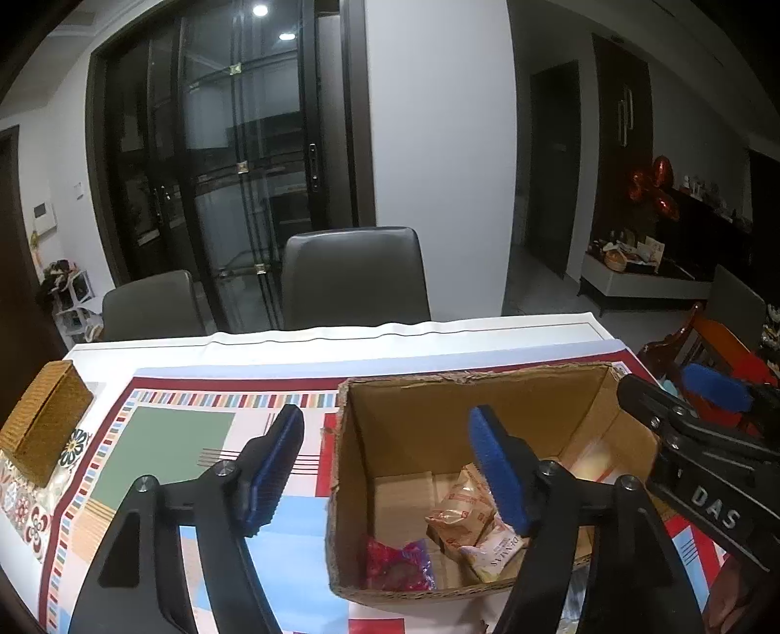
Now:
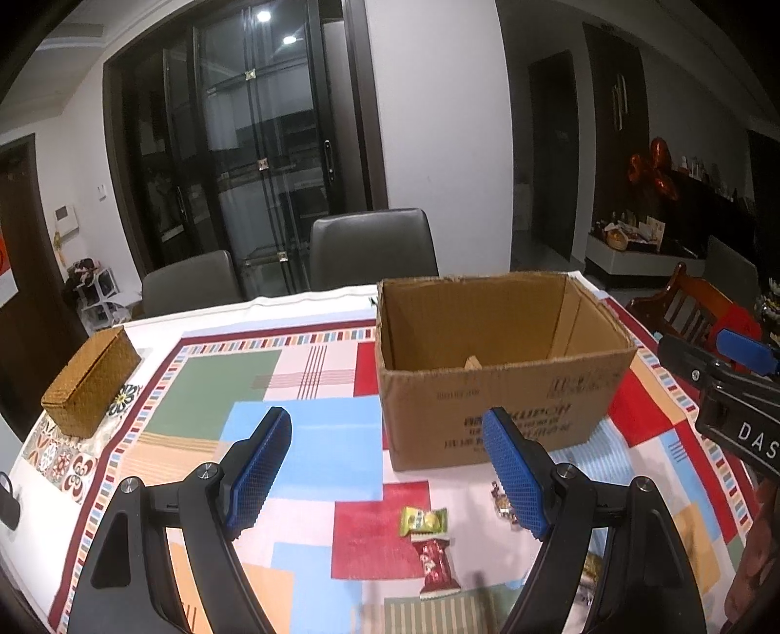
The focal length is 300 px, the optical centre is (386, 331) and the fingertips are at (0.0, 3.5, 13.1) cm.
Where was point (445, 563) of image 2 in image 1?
out of view
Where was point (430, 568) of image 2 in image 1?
out of view
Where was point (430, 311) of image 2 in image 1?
[416, 414]
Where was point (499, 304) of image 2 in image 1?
[516, 402]
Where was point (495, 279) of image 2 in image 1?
[514, 376]
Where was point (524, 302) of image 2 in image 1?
[548, 398]
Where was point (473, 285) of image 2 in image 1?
[483, 385]
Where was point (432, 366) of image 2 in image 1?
[418, 470]
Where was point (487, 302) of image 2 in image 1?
[499, 402]
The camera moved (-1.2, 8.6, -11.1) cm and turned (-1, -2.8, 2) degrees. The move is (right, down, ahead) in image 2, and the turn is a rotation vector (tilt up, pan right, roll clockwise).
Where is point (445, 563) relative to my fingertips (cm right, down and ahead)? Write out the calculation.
In image 1: out of view, so can't triangulate
Estimated depth ≈ 19.6 cm
Right of the camera ≈ 5.0 cm
Down from the camera ≈ 19.7 cm
From the fingertips = (right, down, depth) - fingertips = (5.0, 19.7, 19.6) - (0.0, 3.5, 13.1) = (5.0, 16.2, 6.5) cm
Is that point where the fingertips would close? no
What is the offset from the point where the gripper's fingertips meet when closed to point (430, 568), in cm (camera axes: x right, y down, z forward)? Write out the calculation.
In image 1: out of view, so can't triangulate
Estimated depth ≈ 19.2 cm
Right of the camera ≈ 3.7 cm
Down from the camera ≈ 19.8 cm
From the fingertips = (right, down, depth) - fingertips = (3.7, 19.8, 19.2) - (0.0, 3.5, 13.1) = (3.7, 16.3, 6.1) cm
Is that point where the fingertips would close? no
